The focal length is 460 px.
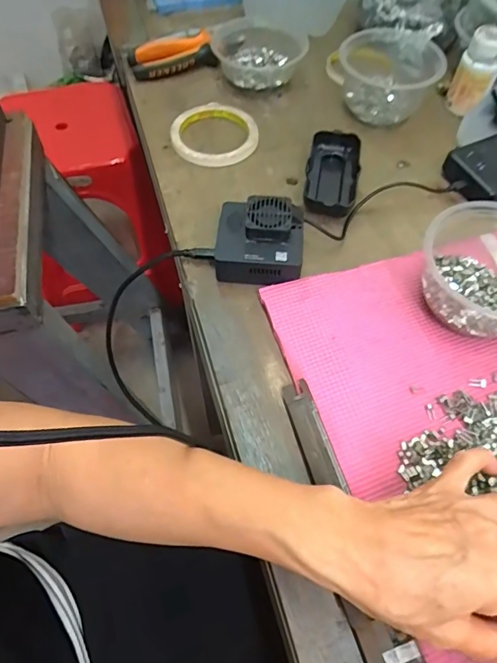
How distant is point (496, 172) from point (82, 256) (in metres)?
0.584

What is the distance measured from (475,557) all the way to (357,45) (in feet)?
1.915

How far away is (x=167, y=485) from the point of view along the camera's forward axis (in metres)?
0.274

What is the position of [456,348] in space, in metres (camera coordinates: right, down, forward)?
(0.172, 0.014, 0.379)

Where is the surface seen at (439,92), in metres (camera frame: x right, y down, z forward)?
(0.234, -0.294, 0.560)

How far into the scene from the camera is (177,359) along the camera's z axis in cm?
112.5

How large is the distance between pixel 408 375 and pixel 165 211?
29.3 cm

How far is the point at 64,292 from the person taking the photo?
1.046 metres

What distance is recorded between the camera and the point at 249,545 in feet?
0.855

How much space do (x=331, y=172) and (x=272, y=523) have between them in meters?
0.387

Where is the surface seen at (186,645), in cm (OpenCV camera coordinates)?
(-6.8, 34.5, 50.2)

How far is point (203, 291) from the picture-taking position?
16.55 inches

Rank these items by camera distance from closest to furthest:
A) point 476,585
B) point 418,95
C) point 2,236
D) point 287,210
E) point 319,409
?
point 476,585 < point 319,409 < point 287,210 < point 2,236 < point 418,95

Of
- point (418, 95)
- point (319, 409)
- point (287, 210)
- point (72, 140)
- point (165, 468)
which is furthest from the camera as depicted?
point (72, 140)

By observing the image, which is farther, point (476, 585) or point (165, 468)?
point (165, 468)

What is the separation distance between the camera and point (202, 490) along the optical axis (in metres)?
0.271

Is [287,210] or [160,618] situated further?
[160,618]

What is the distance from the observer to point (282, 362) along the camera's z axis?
385mm

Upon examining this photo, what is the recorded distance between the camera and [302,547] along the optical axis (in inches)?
9.70

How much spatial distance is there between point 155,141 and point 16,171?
0.176 meters

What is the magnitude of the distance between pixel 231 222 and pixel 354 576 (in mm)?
300

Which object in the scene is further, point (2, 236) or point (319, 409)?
point (2, 236)

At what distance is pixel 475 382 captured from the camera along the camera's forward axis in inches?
14.27
